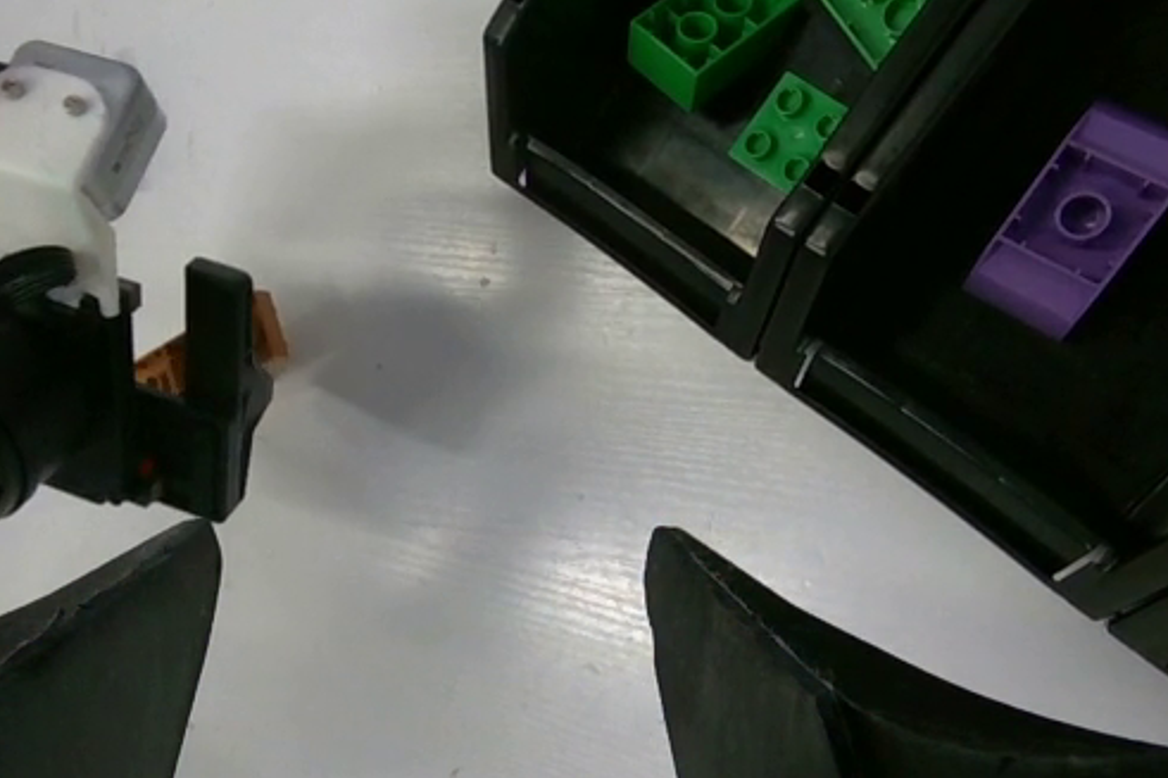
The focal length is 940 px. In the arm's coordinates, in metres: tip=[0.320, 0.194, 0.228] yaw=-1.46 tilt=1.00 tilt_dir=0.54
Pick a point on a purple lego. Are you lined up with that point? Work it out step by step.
Purple lego: pixel (1085, 210)
Where the gripper would land if lowered vertically: (774, 481)
Gap right in the picture ≈ 0.090 m
Gap up in the picture ≈ 0.079 m
Picture right, in the arm's axes = (cos(yaw), sin(yaw)) = (cos(-1.46), sin(-1.46)) = (0.111, -0.994)
Picture up, in the arm's axes = (-sin(yaw), cos(yaw)) = (0.994, 0.111)
Move = gap right × picture right + gap up × picture up = 0.090 × (0.111, -0.994) + 0.079 × (0.994, 0.111) = (0.089, -0.081) m
Target = tip + move = (0.320, 0.194) + (0.089, -0.081) = (0.409, 0.113) m
Length of the move = √(0.089² + (-0.081)²) = 0.120 m
Lined up (within 0.02 m)? 0.120 ≥ 0.02, so no
